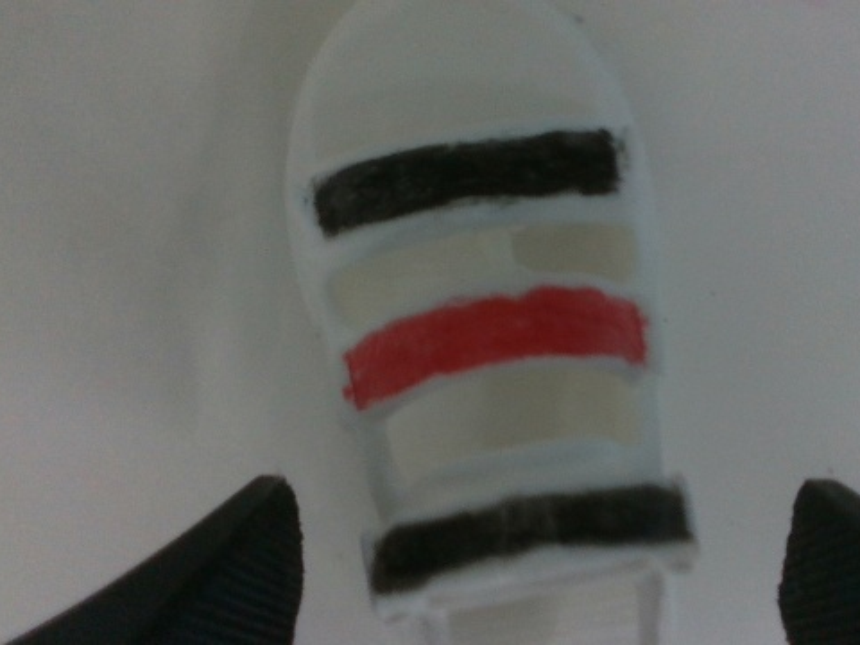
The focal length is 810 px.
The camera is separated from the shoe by 4 in.
